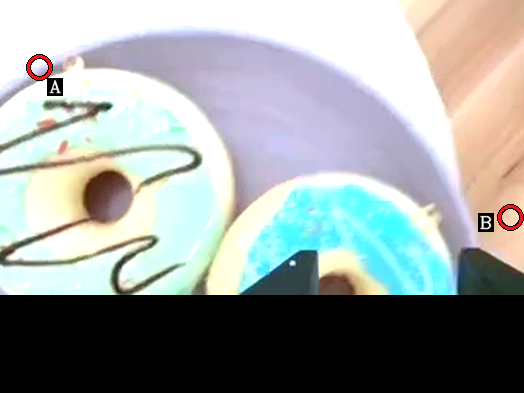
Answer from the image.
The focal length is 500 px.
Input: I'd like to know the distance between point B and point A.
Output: 18 centimeters
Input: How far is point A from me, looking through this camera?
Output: 18 centimeters
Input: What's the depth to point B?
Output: 19 centimeters
